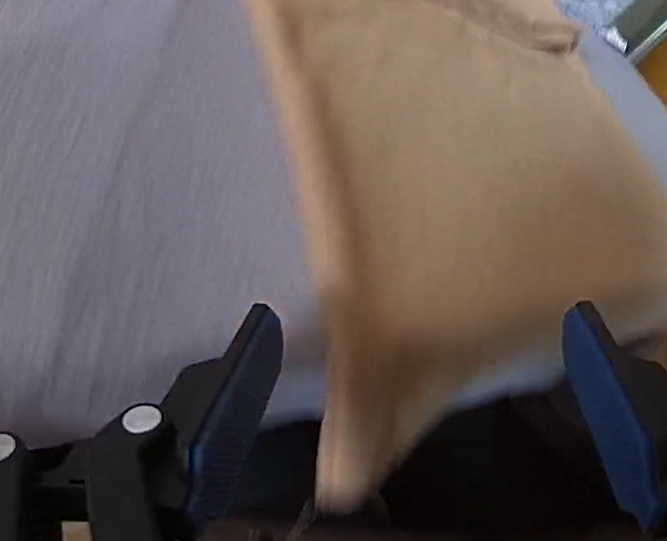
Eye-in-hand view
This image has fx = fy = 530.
Input: Distance from the point at x=78, y=203 to the point at x=136, y=260, in cm? Tell me briefly.
Output: 2.1 cm
Input: Do you have the tan garment in sight? True or false?
Output: true
